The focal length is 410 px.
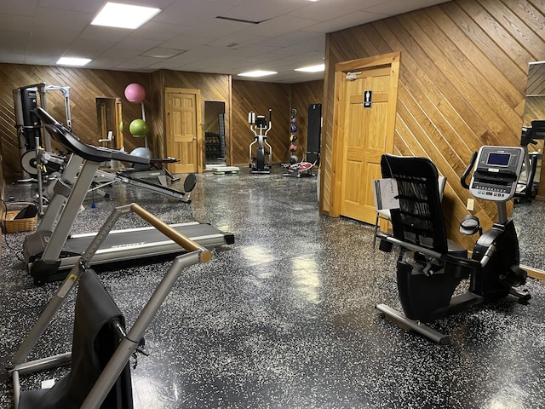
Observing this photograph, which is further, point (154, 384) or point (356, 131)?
point (356, 131)

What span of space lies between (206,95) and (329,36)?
591 centimetres

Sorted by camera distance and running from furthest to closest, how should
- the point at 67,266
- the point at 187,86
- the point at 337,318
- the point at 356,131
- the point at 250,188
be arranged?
the point at 187,86 → the point at 250,188 → the point at 356,131 → the point at 67,266 → the point at 337,318

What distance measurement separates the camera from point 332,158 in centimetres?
594

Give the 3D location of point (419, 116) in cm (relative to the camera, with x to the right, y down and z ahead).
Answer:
(166, -100, 466)

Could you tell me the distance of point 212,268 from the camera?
3.86 m

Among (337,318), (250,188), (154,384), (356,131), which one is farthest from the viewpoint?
(250,188)

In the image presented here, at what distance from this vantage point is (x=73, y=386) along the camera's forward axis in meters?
1.43

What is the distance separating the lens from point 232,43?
6.89 m

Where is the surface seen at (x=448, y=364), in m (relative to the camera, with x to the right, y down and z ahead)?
(1.01, 0.91, 2.36)

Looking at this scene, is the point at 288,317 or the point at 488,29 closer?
the point at 288,317

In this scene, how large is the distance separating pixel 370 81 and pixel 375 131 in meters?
0.66

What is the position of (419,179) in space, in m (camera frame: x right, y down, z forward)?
(0.88, -0.15, 2.46)

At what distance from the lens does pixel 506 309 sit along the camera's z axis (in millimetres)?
3078

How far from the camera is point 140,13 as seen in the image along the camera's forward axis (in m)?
5.03

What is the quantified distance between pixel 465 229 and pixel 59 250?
3097 mm

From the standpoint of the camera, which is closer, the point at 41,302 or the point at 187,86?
the point at 41,302

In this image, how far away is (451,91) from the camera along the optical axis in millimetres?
4285

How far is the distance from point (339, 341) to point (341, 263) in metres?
1.51

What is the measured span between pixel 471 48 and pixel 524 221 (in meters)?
1.74

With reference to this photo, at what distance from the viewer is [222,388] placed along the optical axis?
211cm

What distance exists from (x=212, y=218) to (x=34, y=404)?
13.8 feet

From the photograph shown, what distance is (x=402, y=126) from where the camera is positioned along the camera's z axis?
4.90 meters
